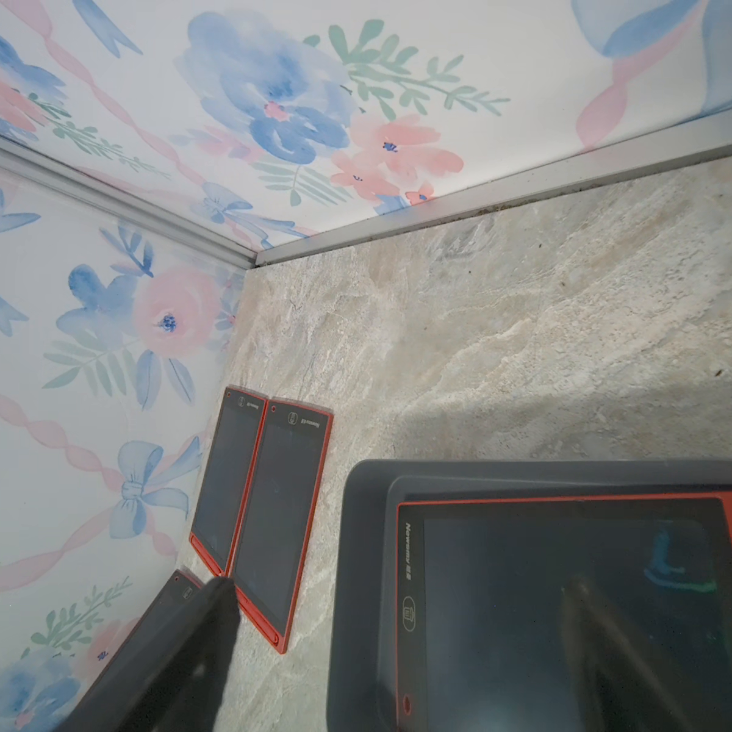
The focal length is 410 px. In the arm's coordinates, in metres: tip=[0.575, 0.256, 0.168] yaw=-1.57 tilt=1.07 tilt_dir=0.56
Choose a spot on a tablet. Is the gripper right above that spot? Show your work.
Tablet: at (606, 611)
Where the gripper would land: (635, 569)
Gap right in the image ~ 0.040 m, after correcting for the viewing angle (in raw pixels, the point is left of the landing spot)
Gap up in the image ~ 0.001 m
Image right, in the arm's axes = (cos(yaw), sin(yaw)) = (cos(-1.57), sin(-1.57)) = (0.001, -1.000)
Image up, in the arm's axes = (-sin(yaw), cos(yaw)) = (1.000, 0.001)
Move = gap right * image right + gap up * image up = 0.040 * (0.001, -1.000) + 0.001 * (1.000, 0.001) = (0.001, -0.040) m
Goal = tip + move = (0.575, 0.256) + (0.001, -0.040) = (0.576, 0.216) m
Length of the move = sqrt(0.001**2 + (-0.040)**2) = 0.040 m
Lined up (within 0.02 m)? 0.040 >= 0.02, so no
